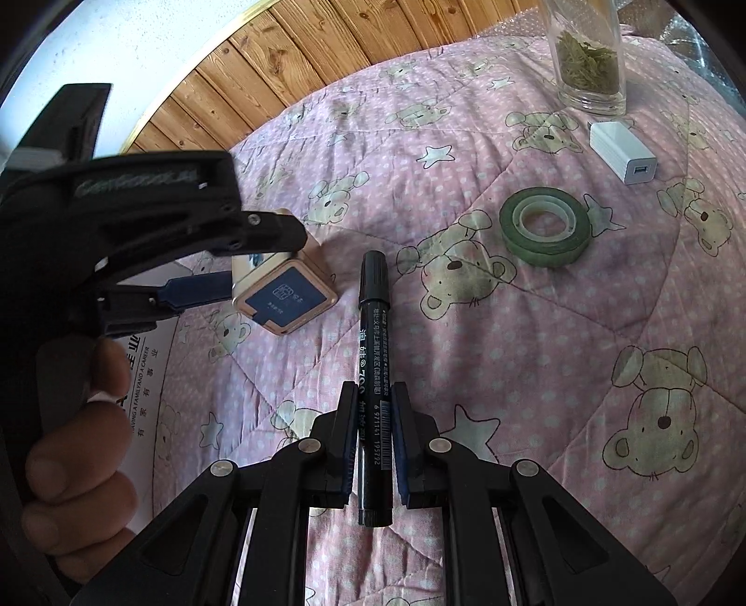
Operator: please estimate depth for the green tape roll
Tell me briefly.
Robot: Approximately 0.109 metres.
